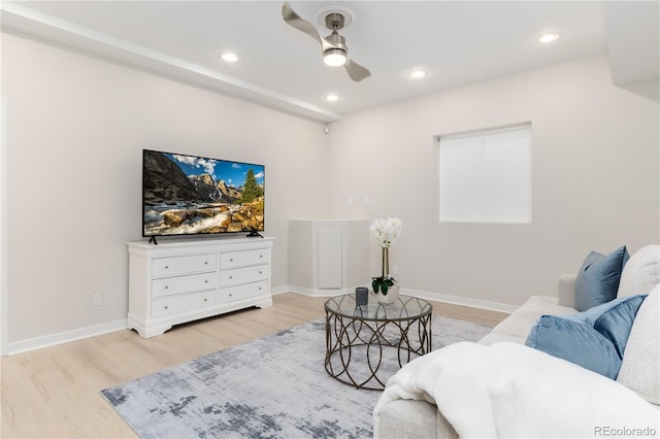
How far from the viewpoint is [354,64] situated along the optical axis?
298 cm

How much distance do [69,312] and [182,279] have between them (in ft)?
3.07

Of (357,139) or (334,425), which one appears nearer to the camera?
(334,425)

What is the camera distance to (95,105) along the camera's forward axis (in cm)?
330

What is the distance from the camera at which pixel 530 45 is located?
130 inches

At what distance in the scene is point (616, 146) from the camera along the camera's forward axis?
11.2 feet

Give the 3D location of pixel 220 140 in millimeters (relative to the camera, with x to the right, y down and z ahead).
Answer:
(-1301, -935, 4293)

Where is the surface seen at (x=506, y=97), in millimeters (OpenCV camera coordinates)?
(1968, -1360, 4031)

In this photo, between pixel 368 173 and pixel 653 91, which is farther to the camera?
pixel 368 173

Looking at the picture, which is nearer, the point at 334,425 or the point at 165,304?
the point at 334,425

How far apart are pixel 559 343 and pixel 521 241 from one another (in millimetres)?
3319

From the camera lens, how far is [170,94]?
3828 millimetres

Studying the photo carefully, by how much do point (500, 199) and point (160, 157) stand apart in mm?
3713

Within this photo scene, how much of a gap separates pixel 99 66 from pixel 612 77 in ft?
15.3

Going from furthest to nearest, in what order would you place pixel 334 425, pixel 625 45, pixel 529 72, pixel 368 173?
pixel 368 173
pixel 529 72
pixel 625 45
pixel 334 425

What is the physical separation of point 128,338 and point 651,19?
4503mm

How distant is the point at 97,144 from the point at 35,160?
0.49m

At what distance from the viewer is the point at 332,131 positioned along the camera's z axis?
5660mm

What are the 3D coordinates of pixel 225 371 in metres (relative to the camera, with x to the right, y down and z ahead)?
(-0.72, 1.05, 2.51)

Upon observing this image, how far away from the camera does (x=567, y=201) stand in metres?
3.67

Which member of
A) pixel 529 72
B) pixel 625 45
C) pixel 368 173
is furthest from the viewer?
pixel 368 173

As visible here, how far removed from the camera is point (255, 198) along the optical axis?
442cm

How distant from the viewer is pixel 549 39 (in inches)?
124
